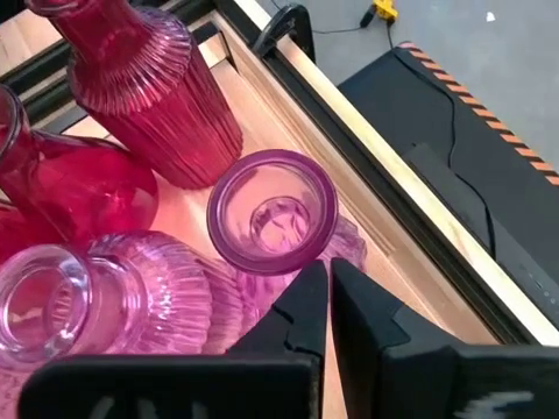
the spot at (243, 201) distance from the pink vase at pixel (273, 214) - 1 centimeter
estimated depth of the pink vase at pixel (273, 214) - 12 centimeters
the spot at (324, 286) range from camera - 8 centimeters
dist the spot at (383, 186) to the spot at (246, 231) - 27 centimeters
